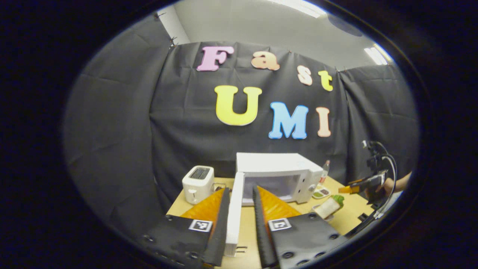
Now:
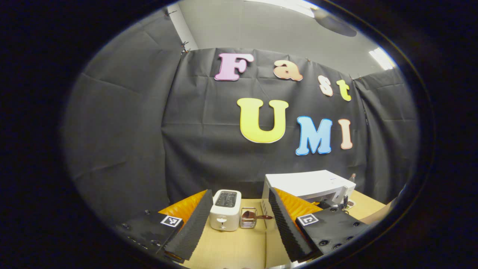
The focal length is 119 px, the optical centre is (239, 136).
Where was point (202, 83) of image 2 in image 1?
[185, 73]
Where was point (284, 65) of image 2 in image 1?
[263, 56]
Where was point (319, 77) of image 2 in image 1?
[299, 67]
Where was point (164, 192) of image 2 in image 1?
[150, 168]
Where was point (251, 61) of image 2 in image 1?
[231, 53]
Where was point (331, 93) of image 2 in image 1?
[310, 82]
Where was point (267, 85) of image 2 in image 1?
[244, 74]
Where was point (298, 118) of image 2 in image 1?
[272, 104]
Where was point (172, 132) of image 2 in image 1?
[158, 117]
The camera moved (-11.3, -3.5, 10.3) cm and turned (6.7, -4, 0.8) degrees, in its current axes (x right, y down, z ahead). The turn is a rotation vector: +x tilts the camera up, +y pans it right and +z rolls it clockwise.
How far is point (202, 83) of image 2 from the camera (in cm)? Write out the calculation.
In image 1: (185, 73)
Lens distortion: too large to triangulate
Depth ≈ 73.4 cm
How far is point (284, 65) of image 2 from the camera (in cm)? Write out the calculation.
In image 1: (263, 56)
Lens distortion: too large to triangulate
Depth ≈ 79.1 cm
